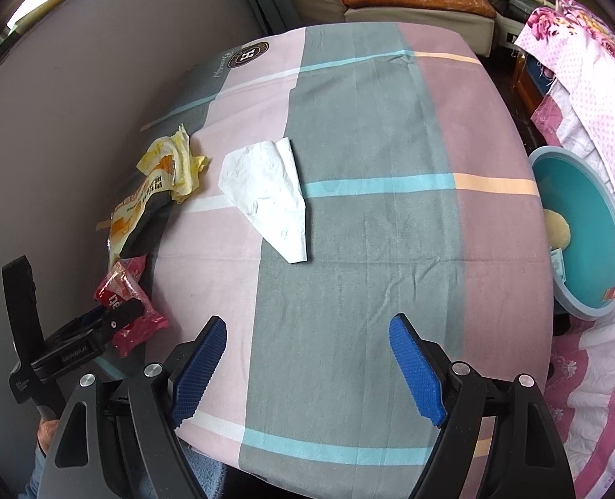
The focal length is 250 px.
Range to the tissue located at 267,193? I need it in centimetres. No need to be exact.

22 cm

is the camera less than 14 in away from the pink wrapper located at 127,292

yes

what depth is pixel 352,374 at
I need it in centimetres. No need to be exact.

16 cm

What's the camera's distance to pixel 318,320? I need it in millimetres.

174 mm

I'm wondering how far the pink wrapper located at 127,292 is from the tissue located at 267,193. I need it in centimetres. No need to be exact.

17 cm

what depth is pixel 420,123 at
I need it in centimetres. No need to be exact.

20 cm

